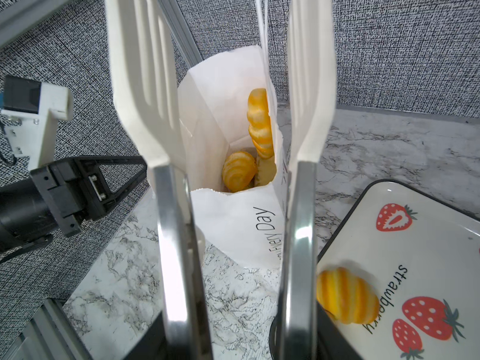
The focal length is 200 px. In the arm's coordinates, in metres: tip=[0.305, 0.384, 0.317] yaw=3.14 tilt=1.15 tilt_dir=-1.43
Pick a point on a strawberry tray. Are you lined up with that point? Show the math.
Strawberry tray: pixel (448, 237)
Spot straight below the gripper: (301, 324)
Offset right in the image ≈ 0.248 m
Offset up in the image ≈ 0.099 m
Image right, in the arm's axes = (cos(yaw), sin(yaw)) = (cos(3.14), sin(3.14)) = (-1.000, 0.002)
Image up, in the arm's axes = (-sin(yaw), cos(yaw)) = (-0.002, -1.000)
Move = offset right × image right + offset up × image up = 0.248 × (-1.000, 0.002) + 0.099 × (-0.002, -1.000) = (-0.248, -0.099) m
Target = tip + move = (0.305, 0.384) + (-0.248, -0.099) = (0.057, 0.285) m
Distance to move = √((-0.248)² + (-0.099)²) = 0.267 m
Lined up (within 0.02 m)? 0.267 ≥ 0.02, so no
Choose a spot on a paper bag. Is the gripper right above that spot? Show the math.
Paper bag: pixel (233, 224)
Spot straight below the gripper: (301, 324)
Offset right in the image ≈ -0.040 m
Offset up in the image ≈ 0.077 m
Image right, in the arm's axes = (cos(yaw), sin(yaw)) = (cos(3.14), sin(3.14)) = (-1.000, 0.002)
Image up, in the arm's axes = (-sin(yaw), cos(yaw)) = (-0.002, -1.000)
Move = offset right × image right + offset up × image up = -0.040 × (-1.000, 0.002) + 0.077 × (-0.002, -1.000) = (0.040, -0.077) m
Target = tip + move = (0.305, 0.384) + (0.040, -0.077) = (0.345, 0.307) m
Distance to move = √(0.040² + (-0.077)²) = 0.087 m
Lined up (within 0.02 m)? 0.087 ≥ 0.02, so no
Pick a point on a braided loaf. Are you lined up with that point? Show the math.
Braided loaf: pixel (259, 124)
Spot straight below the gripper: (301, 324)
Offset right in the image ≈ -0.005 m
Offset up in the image ≈ 0.240 m
Image right, in the arm's axes = (cos(yaw), sin(yaw)) = (cos(3.14), sin(3.14)) = (-1.000, 0.002)
Image up, in the arm's axes = (-sin(yaw), cos(yaw)) = (-0.002, -1.000)
Move = offset right × image right + offset up × image up = -0.005 × (-1.000, 0.002) + 0.240 × (-0.002, -1.000) = (0.005, -0.240) m
Target = tip + move = (0.305, 0.384) + (0.005, -0.240) = (0.310, 0.144) m
Distance to move = √(0.005² + (-0.240)²) = 0.240 m
Lined up (within 0.02 m)? 0.240 ≥ 0.02, so no
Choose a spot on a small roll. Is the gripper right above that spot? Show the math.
Small roll: pixel (239, 171)
Spot straight below the gripper: (301, 324)
Offset right in the image ≈ -0.059 m
Offset up in the image ≈ 0.209 m
Image right, in the arm's axes = (cos(yaw), sin(yaw)) = (cos(3.14), sin(3.14)) = (-1.000, 0.002)
Image up, in the arm's axes = (-sin(yaw), cos(yaw)) = (-0.002, -1.000)
Move = offset right × image right + offset up × image up = -0.059 × (-1.000, 0.002) + 0.209 × (-0.002, -1.000) = (0.059, -0.209) m
Target = tip + move = (0.305, 0.384) + (0.059, -0.209) = (0.364, 0.175) m
Distance to move = √(0.059² + (-0.209)²) = 0.217 m
Lined up (within 0.02 m)? 0.217 ≥ 0.02, so no
